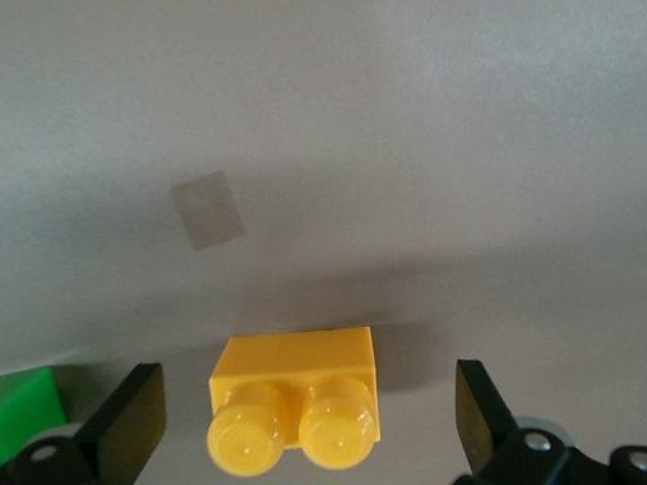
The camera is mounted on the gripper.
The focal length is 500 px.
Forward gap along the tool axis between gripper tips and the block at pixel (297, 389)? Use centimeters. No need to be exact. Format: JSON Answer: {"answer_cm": 2}
